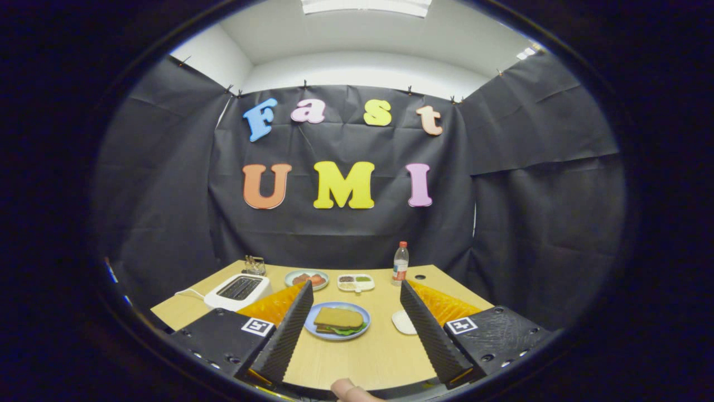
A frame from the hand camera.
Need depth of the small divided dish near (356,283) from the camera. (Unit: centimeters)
71.7 cm
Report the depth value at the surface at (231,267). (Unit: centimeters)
71.8 cm
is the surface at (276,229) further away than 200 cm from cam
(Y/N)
N
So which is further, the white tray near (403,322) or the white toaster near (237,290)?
the white tray
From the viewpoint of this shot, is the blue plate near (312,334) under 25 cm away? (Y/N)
N
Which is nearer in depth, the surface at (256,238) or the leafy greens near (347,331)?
the leafy greens near (347,331)
